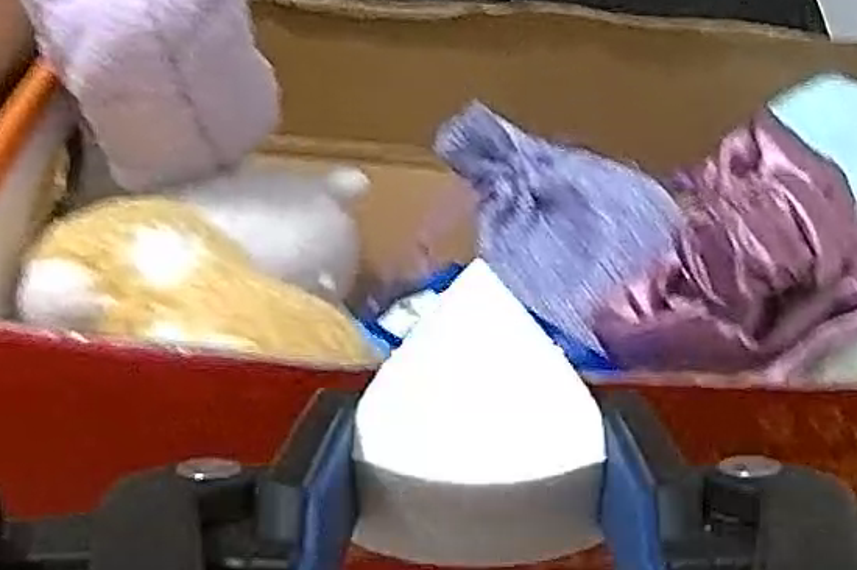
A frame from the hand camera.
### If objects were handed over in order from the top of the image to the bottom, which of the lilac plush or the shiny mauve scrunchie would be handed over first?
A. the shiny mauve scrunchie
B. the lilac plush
B

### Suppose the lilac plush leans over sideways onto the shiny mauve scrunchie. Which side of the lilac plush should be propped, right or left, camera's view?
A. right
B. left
A

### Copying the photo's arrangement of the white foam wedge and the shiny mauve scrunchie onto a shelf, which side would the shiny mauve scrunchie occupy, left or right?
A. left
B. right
B

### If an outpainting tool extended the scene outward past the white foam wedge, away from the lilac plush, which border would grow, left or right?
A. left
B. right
B

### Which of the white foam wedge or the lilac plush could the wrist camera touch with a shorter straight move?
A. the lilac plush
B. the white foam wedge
B

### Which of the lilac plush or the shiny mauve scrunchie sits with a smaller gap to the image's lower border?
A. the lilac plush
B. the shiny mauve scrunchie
B

